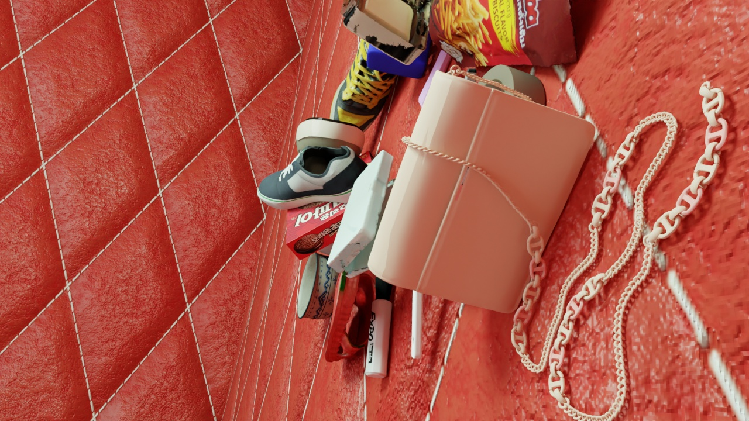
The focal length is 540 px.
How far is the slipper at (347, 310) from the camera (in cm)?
70.1
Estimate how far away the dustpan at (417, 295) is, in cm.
51.5
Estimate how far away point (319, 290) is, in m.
0.875
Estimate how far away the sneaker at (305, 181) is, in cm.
80.2
